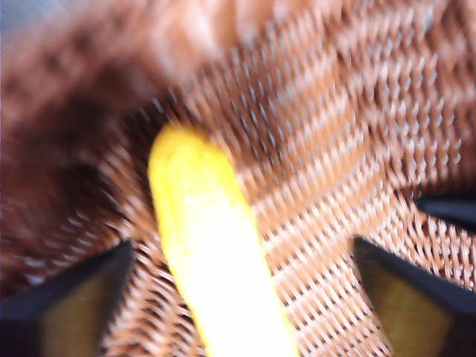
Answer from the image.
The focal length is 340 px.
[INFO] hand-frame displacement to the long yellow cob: left 1.5 centimetres, down 1.6 centimetres, forward 2.4 centimetres
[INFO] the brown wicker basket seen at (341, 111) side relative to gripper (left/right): right
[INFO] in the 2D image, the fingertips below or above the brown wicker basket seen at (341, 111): below
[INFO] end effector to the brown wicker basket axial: 9.0 centimetres
